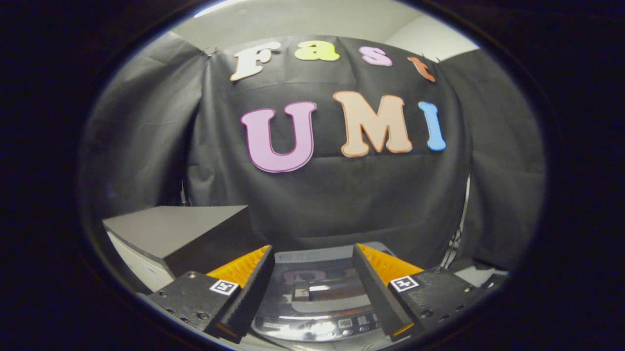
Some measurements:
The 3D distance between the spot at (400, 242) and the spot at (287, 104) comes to 80.9 cm.
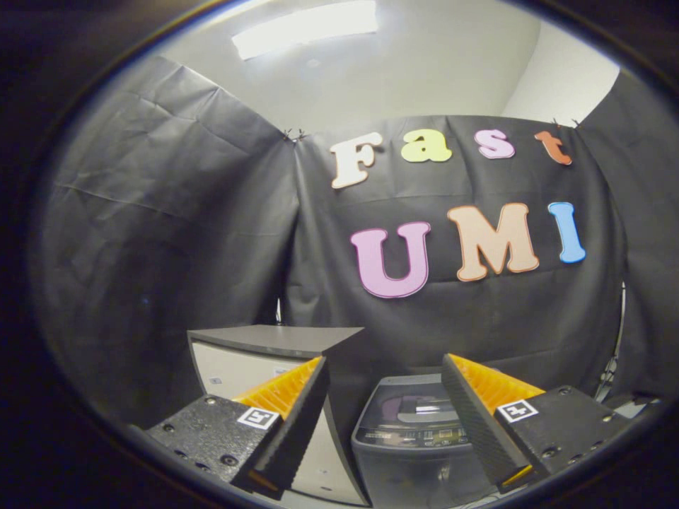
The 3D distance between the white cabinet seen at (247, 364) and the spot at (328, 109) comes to 157.0 cm.
